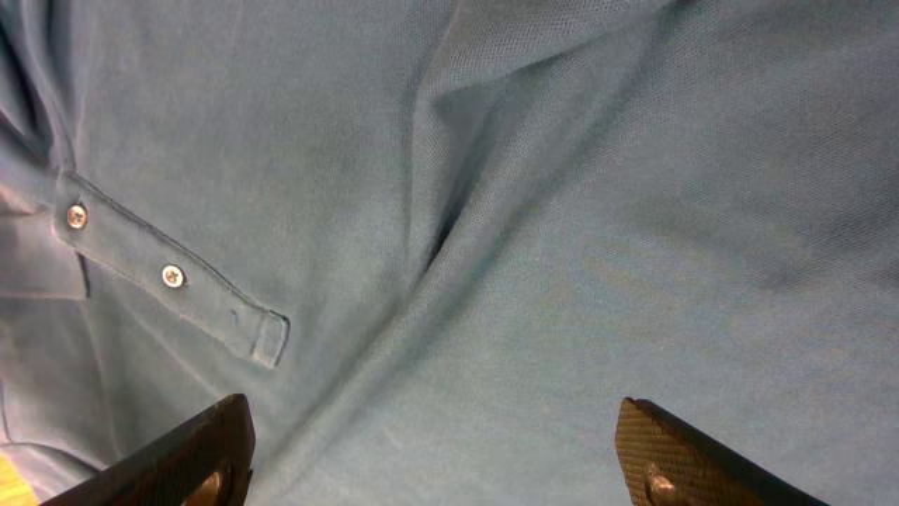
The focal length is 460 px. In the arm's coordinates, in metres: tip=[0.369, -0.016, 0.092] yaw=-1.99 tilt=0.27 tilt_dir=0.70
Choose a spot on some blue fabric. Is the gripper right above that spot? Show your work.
Blue fabric: pixel (538, 204)
Where the gripper would land: (507, 262)
Offset right in the image ≈ 0.011 m
Offset up in the image ≈ 0.025 m
Image right, in the arm's axes = (cos(yaw), sin(yaw)) = (cos(-1.99), sin(-1.99)) = (-0.407, -0.913)
Image up, in the arm's axes = (-sin(yaw), cos(yaw)) = (0.913, -0.407)
Move = offset right * image right + offset up * image up = 0.011 * (-0.407, -0.913) + 0.025 * (0.913, -0.407) = (0.018, -0.020) m
Target = tip + move = (0.369, -0.016) + (0.018, -0.020) = (0.387, -0.036) m
Length of the move = sqrt(0.018^2 + (-0.020)^2) = 0.027 m
Lined up (within 0.02 m)? 0.027 >= 0.02, so no
